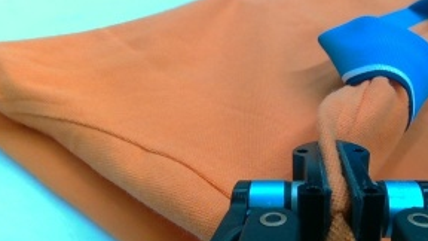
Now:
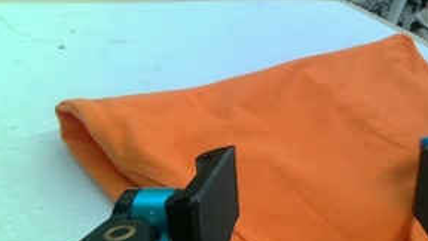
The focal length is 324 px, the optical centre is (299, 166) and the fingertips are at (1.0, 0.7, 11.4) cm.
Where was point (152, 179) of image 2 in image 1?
[39, 115]
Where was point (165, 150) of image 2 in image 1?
[57, 85]
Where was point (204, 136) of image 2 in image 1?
[113, 68]
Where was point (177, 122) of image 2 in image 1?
[85, 59]
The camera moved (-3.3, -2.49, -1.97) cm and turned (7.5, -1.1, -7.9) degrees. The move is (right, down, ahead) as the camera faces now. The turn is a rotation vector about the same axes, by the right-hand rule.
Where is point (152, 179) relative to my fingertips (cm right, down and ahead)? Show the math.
In image 1: (39, 115)
Lens distortion: small
Corrected for the turn = (39, 115) rotated by (-7.5, 1.1, 7.9) degrees = (60, 125)
Disparity in x = 60 − 152 = -92 px
Pixels from centre = 60 − 299 = -239 px
Depth = (focal length × move right − pixels from centre × move ahead) ÷ disparity = (324 × (-3.3) − (-239) × (-1.97)) ÷ (-92) = (-1069.2 − 470.83) ÷ (-92) = -1540.03 ÷ (-92) = 16.7 cm
Right of the camera = (x − centre x) × depth ÷ focal length = (152 − 299) × 16.7 ÷ 324 = -7.6 cm
Down from the camera = (y − centre y) × depth ÷ focal length = (179 − 166) × 16.7 ÷ 324 = 0.7 cm
Offset = (right, down, depth) − fingertips = (-7.6, 0.7, 16.7) − (1.0, 0.7, 11.4) = (-8.6, 0.0, 5.3) cm
Would the fingertips close on that exact spot? no
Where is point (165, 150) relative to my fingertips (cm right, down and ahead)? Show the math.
In image 1: (57, 85)
Lens distortion: small
Corrected for the turn = (57, 85) rotated by (-7.5, 1.1, 7.9) degrees = (83, 99)
Disparity in x = 83 − 165 = -82 px
Pixels from centre = 83 − 299 = -216 px
Depth = (focal length × move right − pixels from centre × move ahead) ÷ disparity = (324 × (-3.3) − (-216) × (-1.97)) ÷ (-82) = (-1069.2 − 425.52) ÷ (-82) = -1494.72 ÷ (-82) = 18.2 cm
Right of the camera = (x − centre x) × depth ÷ focal length = (165 − 299) × 18.2 ÷ 324 = -7.5 cm
Down from the camera = (y − centre y) × depth ÷ focal length = (150 − 166) × 18.2 ÷ 324 = -0.9 cm
Offset = (right, down, depth) − fingertips = (-7.5, -0.9, 18.2) − (1.0, 0.7, 11.4) = (-8.5, -1.6, 6.8) cm
Would the fingertips close on that exact spot? no
